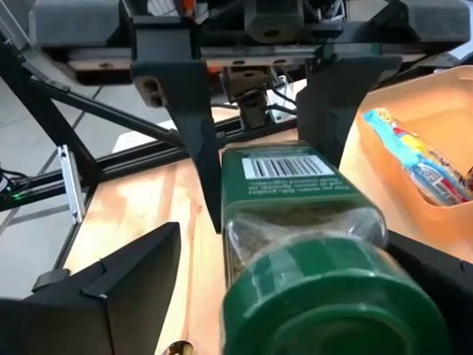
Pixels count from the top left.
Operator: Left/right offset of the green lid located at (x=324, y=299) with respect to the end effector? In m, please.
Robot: right by 0.005
